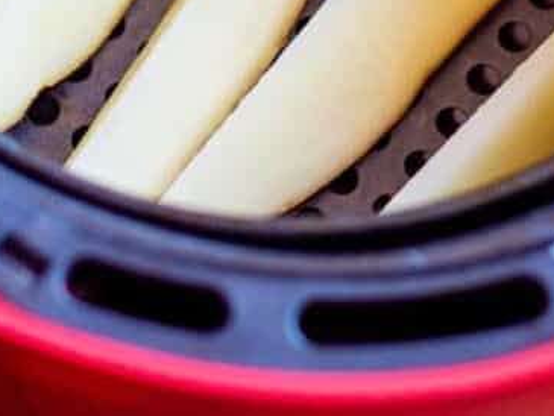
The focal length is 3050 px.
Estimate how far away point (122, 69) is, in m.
0.455
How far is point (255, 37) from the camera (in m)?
0.450
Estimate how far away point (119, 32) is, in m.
0.457
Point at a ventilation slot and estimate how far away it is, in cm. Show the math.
Pixel: (424, 313)
Opposite edges: (299, 327), (545, 301)
Span in pixels = sqrt((545 - 299)**2 + (327 - 301)**2) = 247 px
True span ~ 3.1 cm
Distance = focal length * true span / span in pixels = 3050 * 3.1 / 247 = 38.3 cm
